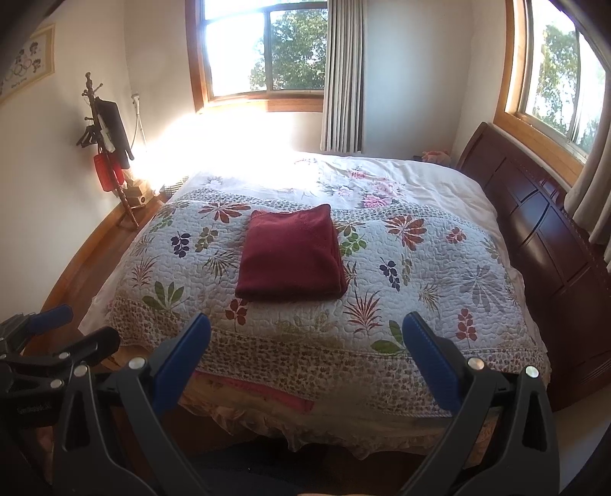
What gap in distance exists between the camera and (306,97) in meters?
1.839

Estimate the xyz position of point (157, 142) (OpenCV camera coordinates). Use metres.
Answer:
(-1.849, -1.332, 2.242)

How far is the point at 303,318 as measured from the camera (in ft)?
1.588

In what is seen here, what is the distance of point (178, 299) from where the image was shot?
53.5 centimetres

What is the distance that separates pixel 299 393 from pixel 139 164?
299.5 cm

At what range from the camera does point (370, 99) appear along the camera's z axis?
168.1 centimetres

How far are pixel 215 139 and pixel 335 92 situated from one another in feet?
4.456

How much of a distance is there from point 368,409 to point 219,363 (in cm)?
39.6

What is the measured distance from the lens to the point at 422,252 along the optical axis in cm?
66.9

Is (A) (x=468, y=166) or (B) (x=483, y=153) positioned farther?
(A) (x=468, y=166)

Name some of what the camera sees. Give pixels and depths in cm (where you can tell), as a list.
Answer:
- coat stand [111,149]
- dark wooden headboard [554,237]
- dark red garment [292,256]: 51.7 cm
- floral quilt [439,275]: 62.5 cm

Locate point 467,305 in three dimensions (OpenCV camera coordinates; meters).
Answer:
(0.438, 0.152, 0.516)

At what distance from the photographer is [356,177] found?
131.9 cm

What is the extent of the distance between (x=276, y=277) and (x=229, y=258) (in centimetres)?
18.9

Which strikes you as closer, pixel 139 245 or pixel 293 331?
pixel 293 331

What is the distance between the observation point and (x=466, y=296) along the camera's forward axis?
53.6cm

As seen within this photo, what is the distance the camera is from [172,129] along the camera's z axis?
7.022 ft

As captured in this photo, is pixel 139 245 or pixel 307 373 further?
pixel 139 245
